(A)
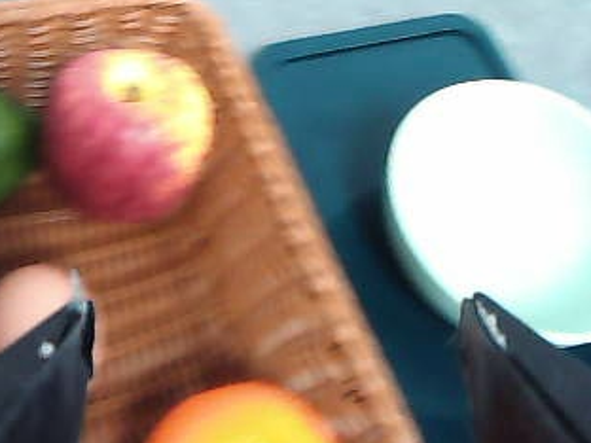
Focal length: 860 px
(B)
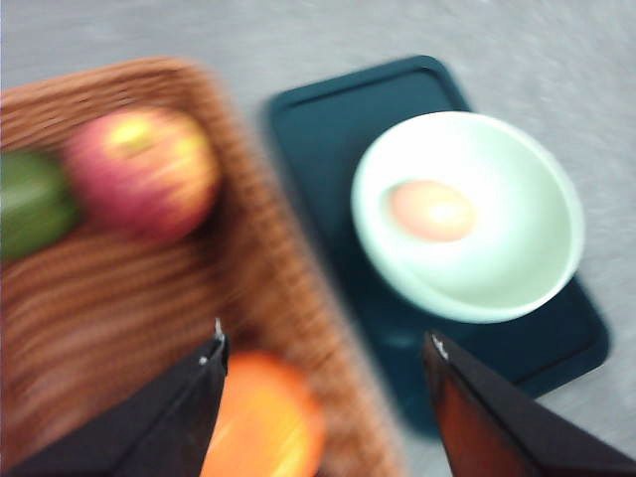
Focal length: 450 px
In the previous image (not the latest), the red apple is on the left.
